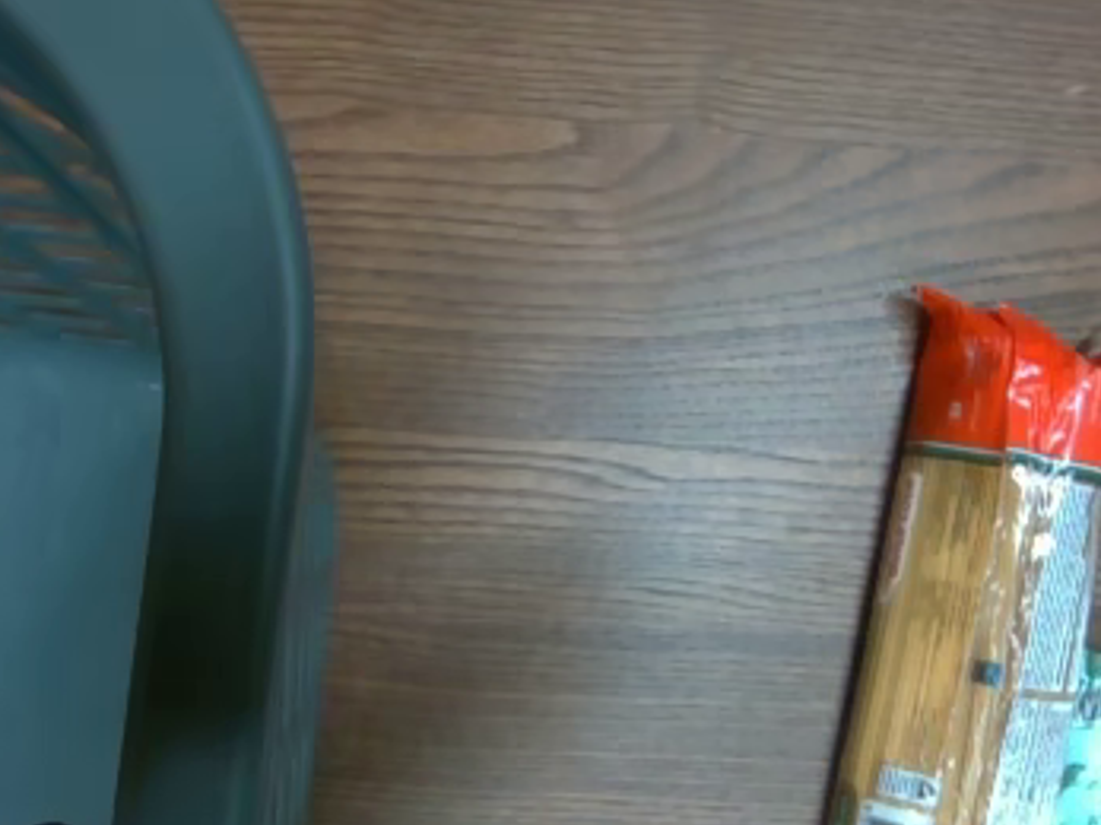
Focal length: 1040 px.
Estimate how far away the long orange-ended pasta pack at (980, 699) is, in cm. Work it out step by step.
Actual size ≈ 7.6 cm
Edges: (862, 678), (1071, 716)
Size in the image = √((1071 − 862)² + (716 − 678)²) = 212 px
Depth = focal length × actual size / size in the image = 1040 × 7.6 / 212 = 37.3 cm
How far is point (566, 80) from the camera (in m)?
0.394
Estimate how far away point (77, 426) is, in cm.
36.6
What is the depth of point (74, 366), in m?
0.366
